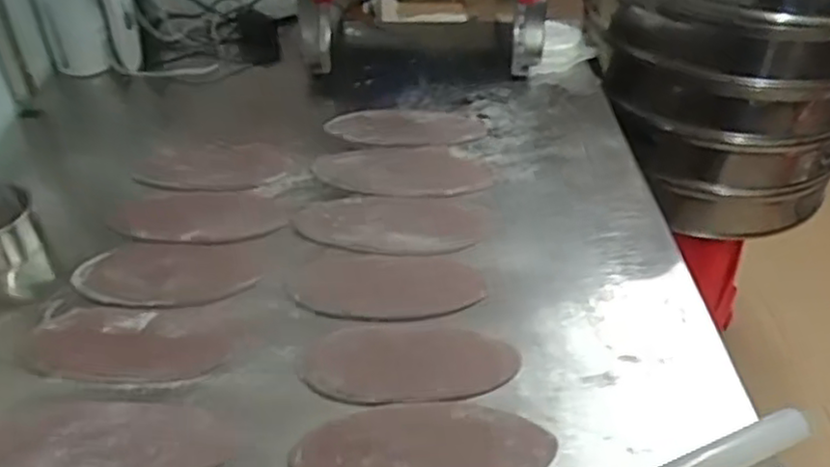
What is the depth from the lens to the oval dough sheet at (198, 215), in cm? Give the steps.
Opposite edges: (109, 217), (288, 217)
True size across the view ≈ 19.1 cm
Size in pixels = 288 − 109 = 179 px
Focal length ≈ 700 px
Distance from the camera = focal length × true size ÷ size in pixels = 700 × 19.1 ÷ 179 = 74.7 cm
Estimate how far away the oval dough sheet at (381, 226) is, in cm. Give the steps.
Opposite edges: (293, 217), (495, 227)
True size across the view ≈ 21.8 cm
Size in pixels = √((495 − 293)² + (227 − 217)²) = 202 px
Distance from the camera = focal length × true size ÷ size in pixels = 700 × 21.8 ÷ 202 = 75.5 cm
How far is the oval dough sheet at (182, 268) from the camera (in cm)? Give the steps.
Opposite edges: (71, 275), (267, 271)
True size across the view ≈ 19.2 cm
Size in pixels = √((267 − 71)² + (275 − 271)²) = 196 px
Distance from the camera = focal length × true size ÷ size in pixels = 700 × 19.2 ÷ 196 = 68.6 cm
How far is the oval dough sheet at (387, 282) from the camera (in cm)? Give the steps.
Opposite edges: (289, 285), (486, 290)
True size across the view ≈ 19.1 cm
Size in pixels = √((486 − 289)² + (290 − 285)²) = 197 px
Distance from the camera = focal length × true size ÷ size in pixels = 700 × 19.1 ÷ 197 = 67.9 cm
